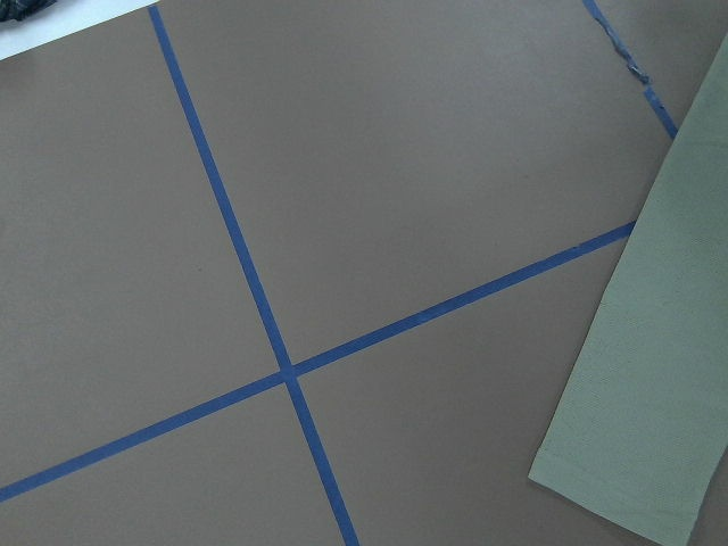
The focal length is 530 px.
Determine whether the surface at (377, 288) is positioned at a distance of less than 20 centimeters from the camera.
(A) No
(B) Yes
A
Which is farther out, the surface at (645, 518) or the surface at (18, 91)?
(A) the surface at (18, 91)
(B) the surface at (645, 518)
A
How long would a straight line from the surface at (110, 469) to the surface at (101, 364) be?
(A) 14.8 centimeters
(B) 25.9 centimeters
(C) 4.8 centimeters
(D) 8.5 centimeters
D
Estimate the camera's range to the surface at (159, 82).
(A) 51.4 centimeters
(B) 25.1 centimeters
A
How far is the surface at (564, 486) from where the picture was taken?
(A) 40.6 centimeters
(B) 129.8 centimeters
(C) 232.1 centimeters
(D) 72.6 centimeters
A
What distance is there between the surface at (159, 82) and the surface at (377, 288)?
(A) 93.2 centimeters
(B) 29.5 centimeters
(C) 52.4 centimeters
B
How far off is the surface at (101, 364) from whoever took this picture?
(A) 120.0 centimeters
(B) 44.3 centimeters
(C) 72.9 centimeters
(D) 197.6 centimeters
B
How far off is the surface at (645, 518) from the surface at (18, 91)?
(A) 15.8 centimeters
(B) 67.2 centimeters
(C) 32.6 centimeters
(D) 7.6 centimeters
B
